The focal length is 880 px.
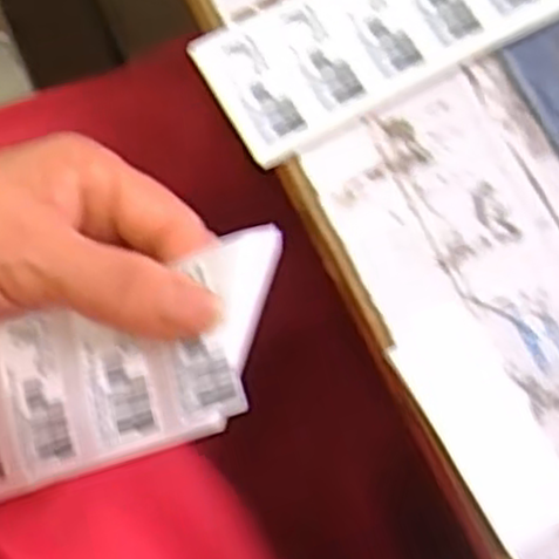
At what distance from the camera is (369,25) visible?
32.7cm

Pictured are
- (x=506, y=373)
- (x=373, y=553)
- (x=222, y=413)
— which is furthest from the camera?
(x=373, y=553)

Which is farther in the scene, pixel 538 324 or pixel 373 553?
pixel 373 553

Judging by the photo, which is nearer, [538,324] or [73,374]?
[73,374]

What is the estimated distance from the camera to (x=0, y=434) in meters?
0.267

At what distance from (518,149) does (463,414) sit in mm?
101

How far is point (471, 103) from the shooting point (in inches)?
13.14

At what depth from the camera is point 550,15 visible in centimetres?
33.6

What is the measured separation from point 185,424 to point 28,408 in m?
0.050

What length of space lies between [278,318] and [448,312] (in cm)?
11.9

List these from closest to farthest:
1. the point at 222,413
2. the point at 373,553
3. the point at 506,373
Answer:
1. the point at 222,413
2. the point at 506,373
3. the point at 373,553

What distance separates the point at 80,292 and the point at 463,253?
0.145 m

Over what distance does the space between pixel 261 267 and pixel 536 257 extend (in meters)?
0.115

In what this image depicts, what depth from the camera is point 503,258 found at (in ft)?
1.065

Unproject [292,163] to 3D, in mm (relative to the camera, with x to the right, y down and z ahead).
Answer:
(5, -42, 321)

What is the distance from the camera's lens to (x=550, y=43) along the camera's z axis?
336 millimetres

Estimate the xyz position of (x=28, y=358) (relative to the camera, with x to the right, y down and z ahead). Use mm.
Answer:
(-76, 24, 266)

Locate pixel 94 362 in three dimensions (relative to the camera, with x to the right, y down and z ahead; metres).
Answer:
(-0.055, 0.025, 0.263)

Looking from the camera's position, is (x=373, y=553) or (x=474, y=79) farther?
(x=373, y=553)

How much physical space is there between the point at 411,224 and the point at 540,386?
0.072m

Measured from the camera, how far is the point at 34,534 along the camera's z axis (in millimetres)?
289

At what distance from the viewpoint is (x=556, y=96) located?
0.335 m

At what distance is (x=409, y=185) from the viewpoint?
327 mm
